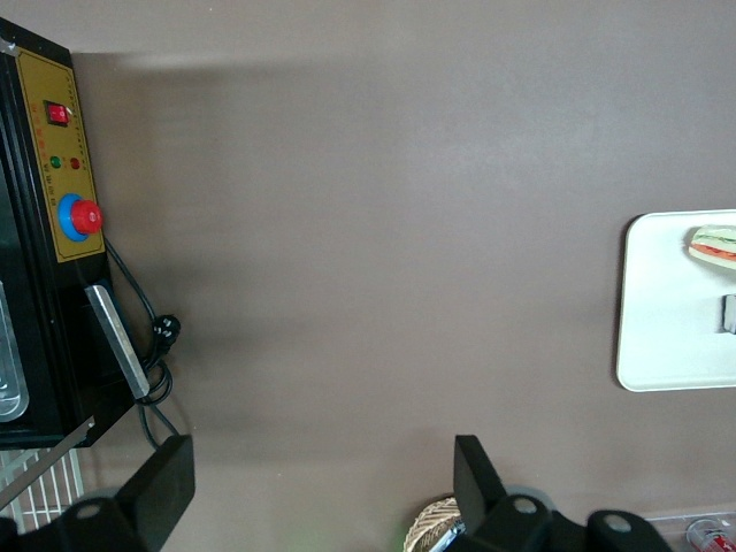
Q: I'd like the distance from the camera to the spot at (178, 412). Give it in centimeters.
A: 65cm.
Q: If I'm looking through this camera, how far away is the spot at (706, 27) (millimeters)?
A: 558mm.
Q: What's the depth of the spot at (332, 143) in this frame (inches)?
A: 23in.
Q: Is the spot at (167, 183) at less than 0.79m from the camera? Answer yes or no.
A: Yes.
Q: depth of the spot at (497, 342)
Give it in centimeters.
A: 64cm.
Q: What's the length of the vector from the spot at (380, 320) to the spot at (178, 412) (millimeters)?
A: 326mm.
